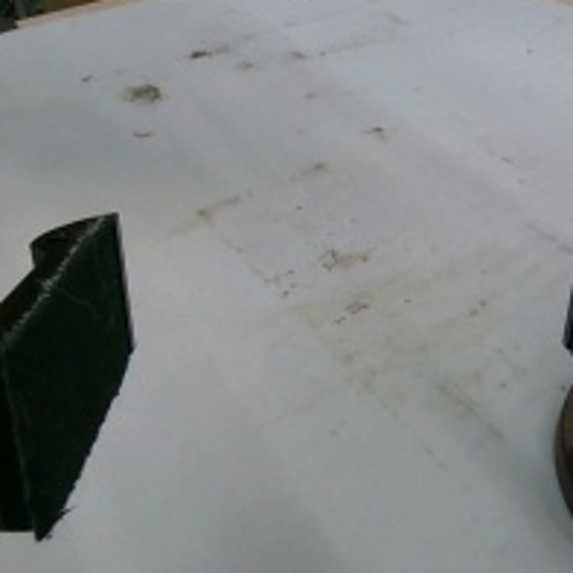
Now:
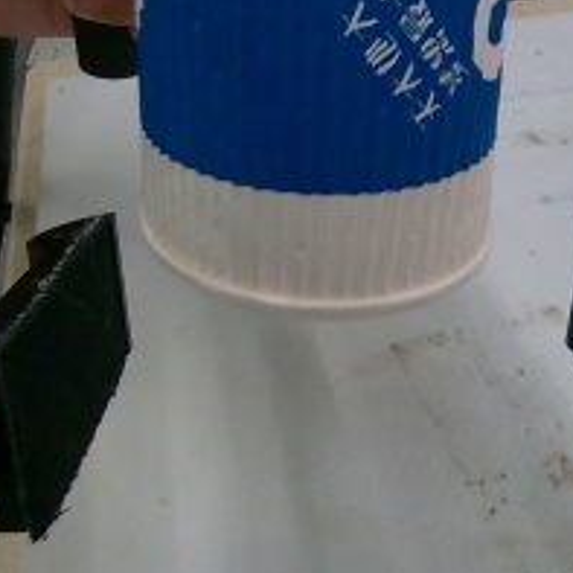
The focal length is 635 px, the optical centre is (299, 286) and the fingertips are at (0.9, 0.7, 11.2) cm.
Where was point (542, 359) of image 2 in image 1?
[314, 197]
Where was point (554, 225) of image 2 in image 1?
[317, 112]
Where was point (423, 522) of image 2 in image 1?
[235, 310]
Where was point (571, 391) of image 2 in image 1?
[337, 212]
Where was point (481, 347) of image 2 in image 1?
[267, 199]
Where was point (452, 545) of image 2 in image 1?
[257, 318]
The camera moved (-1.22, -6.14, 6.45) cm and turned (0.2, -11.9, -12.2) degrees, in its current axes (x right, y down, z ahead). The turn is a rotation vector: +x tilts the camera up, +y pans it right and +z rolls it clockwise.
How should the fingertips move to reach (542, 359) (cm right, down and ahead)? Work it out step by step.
In image 1: (314, 197)
Lens distortion: small
With the camera's turn undone = (314, 197) rotated by (-0.2, 11.9, 12.2) degrees = (467, 216)
Disparity in y = 216 − 359 = -143 px
Pixels from centre = 216 − 286 = -70 px
Depth = (focal length × move down − pixels from centre × move ahead) / disparity = (635 × (-6.14) − (-70) × 6.45) / (-143) = (-3898.9 − (-451.5)) / (-143) = -3447.4 / (-143) = 24.1 cm
Right of the camera = (x − centre x) × depth / focal length = (542 − 299) × 24.1 / 635 = 9.2 cm
Down from the camera = (y − centre y) × depth / focal length = (359 − 286) × 24.1 / 635 = 2.8 cm
From the fingertips = (right, down, depth) − fingertips = (9.2, 2.8, 24.1) − (0.9, 0.7, 11.2) = (8.3, 2.1, 12.9) cm
Would closing now pinch that exact spot? no
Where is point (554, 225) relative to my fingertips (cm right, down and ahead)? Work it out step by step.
In image 1: (317, 112)
Lens distortion: small
With the camera's turn undone = (317, 112) rotated by (-0.2, 11.9, 12.2) degrees = (489, 131)
Disparity in y = 131 − 225 = -94 px
Pixels from centre = 131 − 286 = -155 px
Depth = (focal length × move down − pixels from centre × move ahead) / disparity = (635 × (-6.14) − (-155) × 6.45) / (-94) = (-3898.9 − (-999.75)) / (-94) = -2899.15 / (-94) = 30.8 cm
Right of the camera = (x − centre x) × depth / focal length = (554 − 299) × 30.8 / 635 = 12.4 cm
Down from the camera = (y − centre y) × depth / focal length = (225 − 286) × 30.8 / 635 = -3.0 cm
From the fingertips = (right, down, depth) − fingertips = (12.4, -3.0, 30.8) − (0.9, 0.7, 11.2) = (11.5, -3.7, 19.6) cm
Would closing now pinch that exact spot? no
